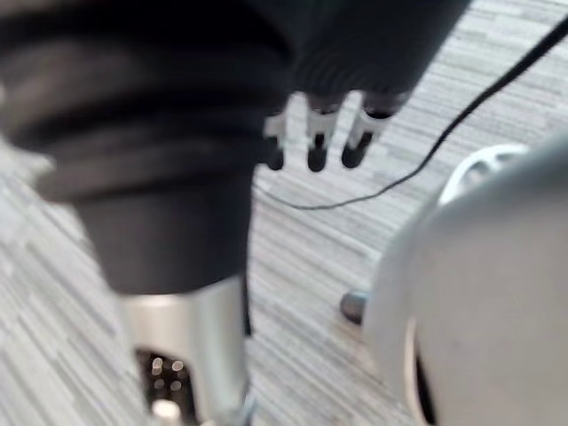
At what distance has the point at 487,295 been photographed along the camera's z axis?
140mm

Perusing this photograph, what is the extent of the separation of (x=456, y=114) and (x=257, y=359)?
0.732m

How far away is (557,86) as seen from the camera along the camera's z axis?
0.560 metres

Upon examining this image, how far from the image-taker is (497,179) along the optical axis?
14.7 centimetres

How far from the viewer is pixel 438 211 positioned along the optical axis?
17.8 centimetres

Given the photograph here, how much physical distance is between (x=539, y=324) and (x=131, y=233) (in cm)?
16.6

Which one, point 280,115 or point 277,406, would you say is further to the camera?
point 277,406

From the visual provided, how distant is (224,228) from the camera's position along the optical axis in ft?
0.175

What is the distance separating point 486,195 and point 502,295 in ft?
0.174

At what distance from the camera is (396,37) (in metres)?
0.071

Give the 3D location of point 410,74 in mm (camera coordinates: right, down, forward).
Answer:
(54, -59, 108)

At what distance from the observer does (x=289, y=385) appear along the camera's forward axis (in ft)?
1.903

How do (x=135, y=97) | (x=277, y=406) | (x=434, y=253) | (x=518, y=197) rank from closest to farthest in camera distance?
(x=135, y=97)
(x=518, y=197)
(x=434, y=253)
(x=277, y=406)

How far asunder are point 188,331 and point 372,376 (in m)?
0.600

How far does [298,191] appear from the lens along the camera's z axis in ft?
2.307

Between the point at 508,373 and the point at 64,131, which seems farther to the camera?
the point at 508,373

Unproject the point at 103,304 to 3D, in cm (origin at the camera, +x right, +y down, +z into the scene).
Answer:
(-51.2, 24.5, 78.9)

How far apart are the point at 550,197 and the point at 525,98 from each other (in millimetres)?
677

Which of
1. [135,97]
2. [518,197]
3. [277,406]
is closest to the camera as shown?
[135,97]

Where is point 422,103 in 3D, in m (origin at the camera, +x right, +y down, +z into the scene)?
(0.355, -0.290, 0.653)

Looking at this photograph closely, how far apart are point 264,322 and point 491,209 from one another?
22.51 inches

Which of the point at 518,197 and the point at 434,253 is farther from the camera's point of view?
the point at 434,253

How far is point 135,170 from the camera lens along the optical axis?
43 millimetres
